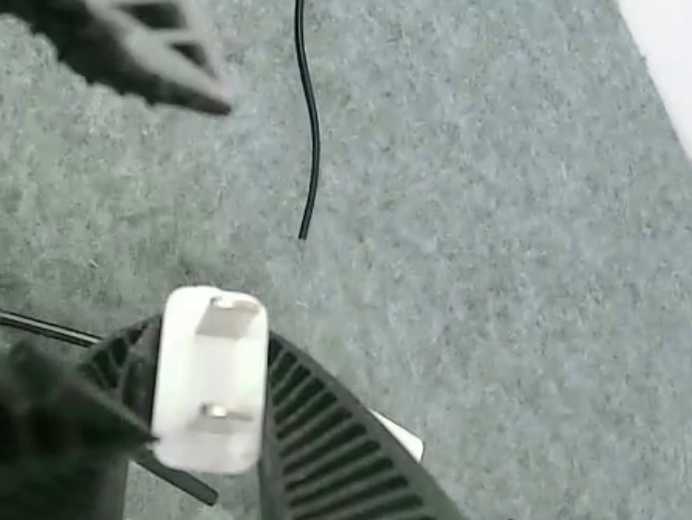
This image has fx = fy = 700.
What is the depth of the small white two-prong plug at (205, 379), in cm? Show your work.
Actual span ≈ 1.6 cm
Edges: (155, 375), (265, 385)
Span in the image = √((265 - 155)² + (385 - 375)²) = 110 px
Distance from the camera = focal length · actual span / span in the image = 700 · 1.6 / 110 = 10.2 cm
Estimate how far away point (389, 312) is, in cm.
32.6
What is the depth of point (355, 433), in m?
0.098
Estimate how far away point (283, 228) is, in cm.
31.1
